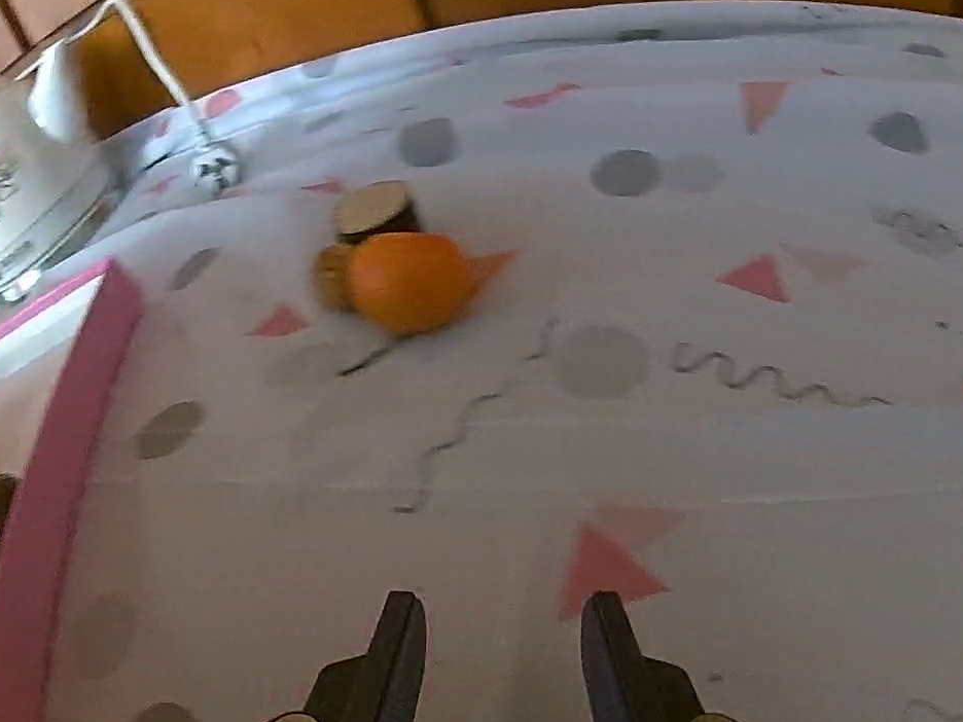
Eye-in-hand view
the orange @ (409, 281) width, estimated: 44 mm
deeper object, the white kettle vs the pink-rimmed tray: The white kettle
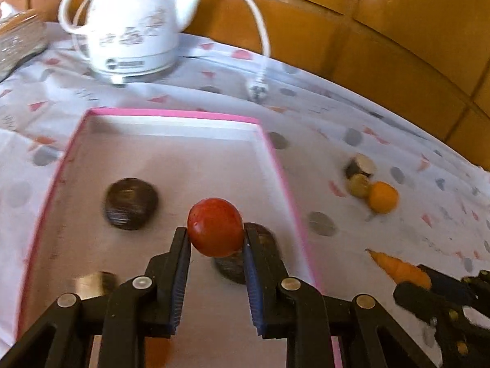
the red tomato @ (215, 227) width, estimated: 26 mm
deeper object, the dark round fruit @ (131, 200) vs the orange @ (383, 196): The orange
